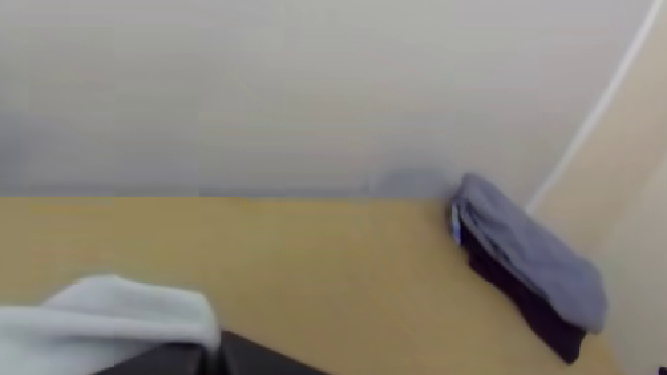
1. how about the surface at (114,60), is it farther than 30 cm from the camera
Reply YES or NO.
YES.
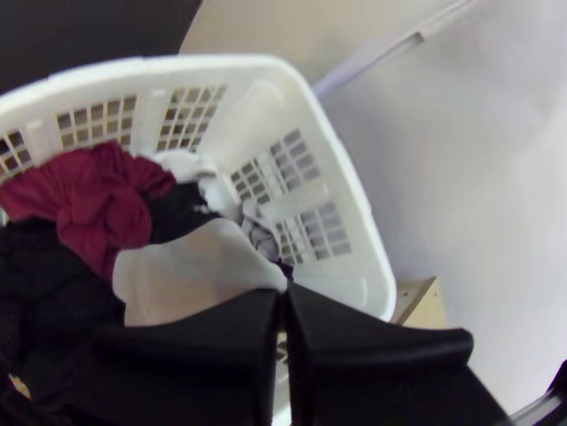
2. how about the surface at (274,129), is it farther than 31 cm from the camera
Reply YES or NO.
YES.
